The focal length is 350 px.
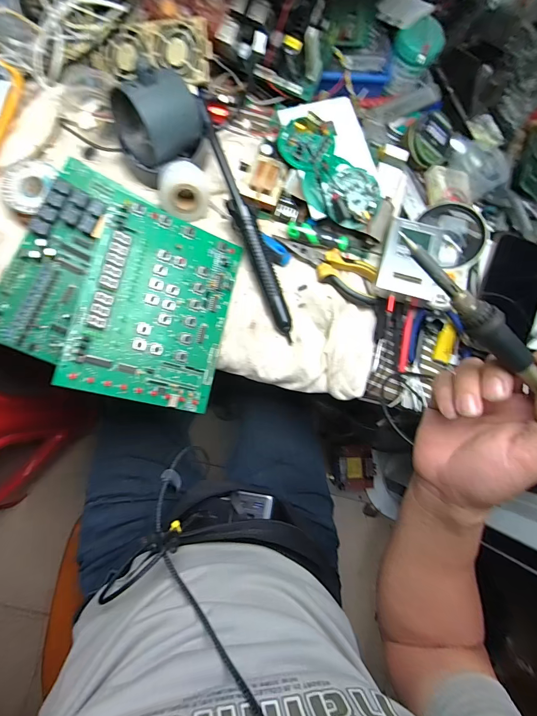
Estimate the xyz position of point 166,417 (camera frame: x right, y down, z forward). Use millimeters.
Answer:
(-177, 103, 599)

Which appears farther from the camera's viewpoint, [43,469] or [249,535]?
[43,469]

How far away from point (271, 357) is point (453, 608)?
317mm

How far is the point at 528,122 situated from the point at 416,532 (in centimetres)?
59.1

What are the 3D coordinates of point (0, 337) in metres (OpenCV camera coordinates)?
(-0.298, -0.023, 0.386)

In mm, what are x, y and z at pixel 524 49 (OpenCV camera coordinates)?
(338, -408, 458)

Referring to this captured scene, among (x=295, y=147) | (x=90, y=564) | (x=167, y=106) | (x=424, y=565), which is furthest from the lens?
(x=90, y=564)

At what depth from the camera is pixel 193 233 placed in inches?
16.44

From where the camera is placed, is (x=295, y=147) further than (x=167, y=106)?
Yes

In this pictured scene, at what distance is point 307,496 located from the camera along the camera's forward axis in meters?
0.544

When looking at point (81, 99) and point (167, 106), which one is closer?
point (167, 106)

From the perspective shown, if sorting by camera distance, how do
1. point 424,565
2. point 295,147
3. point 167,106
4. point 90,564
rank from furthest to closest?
point 90,564
point 295,147
point 167,106
point 424,565

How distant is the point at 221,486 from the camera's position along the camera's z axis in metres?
0.491

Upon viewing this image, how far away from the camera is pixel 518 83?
480 mm

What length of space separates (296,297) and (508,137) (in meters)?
0.410

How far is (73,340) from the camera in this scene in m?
0.354

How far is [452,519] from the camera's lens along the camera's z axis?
284 millimetres

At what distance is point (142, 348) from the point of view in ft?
1.262

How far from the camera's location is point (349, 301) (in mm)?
457

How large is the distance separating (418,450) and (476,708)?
0.191 m

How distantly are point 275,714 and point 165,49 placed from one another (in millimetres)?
659

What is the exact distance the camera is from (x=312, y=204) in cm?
43.5

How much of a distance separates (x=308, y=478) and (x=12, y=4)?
2.454ft
